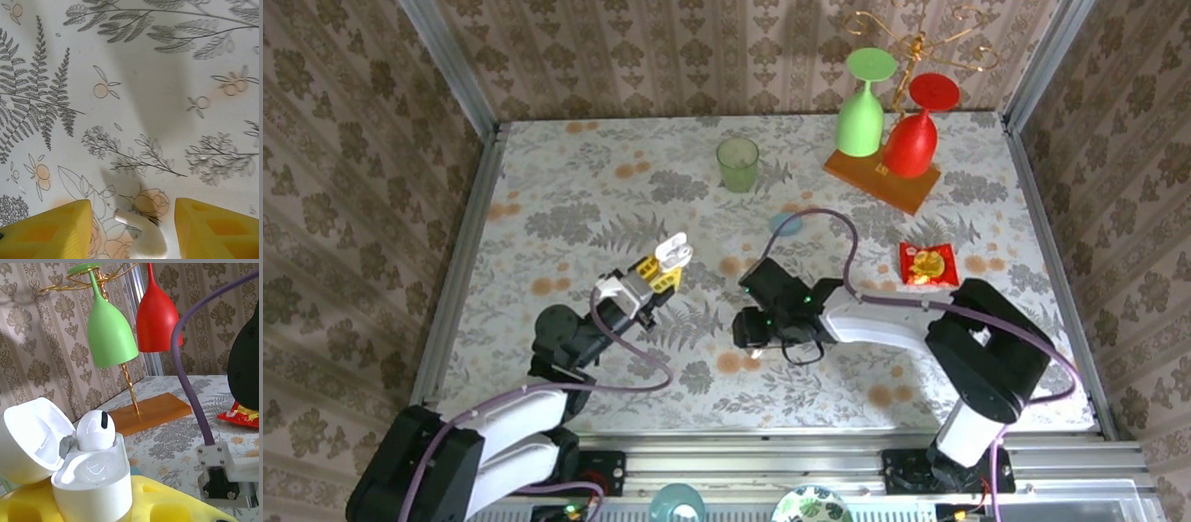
Give me the range from the camera to the open case @ <89, 503>. I need it in metres. Leave out the unit.
0.062
Report the point-to-point distance between point <129, 416> and the open case @ <89, 503>. I need it in metres. Leave out the unit.
0.571
Which is further into the scene, point <190, 420> or point <104, 410>?
point <104, 410>
How far into the scene is point <45, 395>, counting from the camera in metres? Leave out the unit.
0.668
Could you estimate how far point <95, 439> is from the camera in metres? Leave out the unit.
0.083
